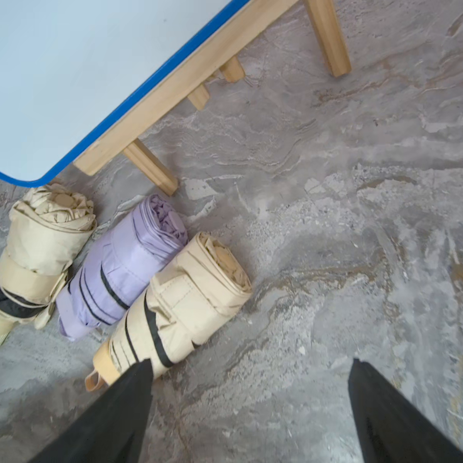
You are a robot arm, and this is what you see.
camera range to the lilac umbrella = 0.216 m
side offset the lilac umbrella = Left: 0.091 m
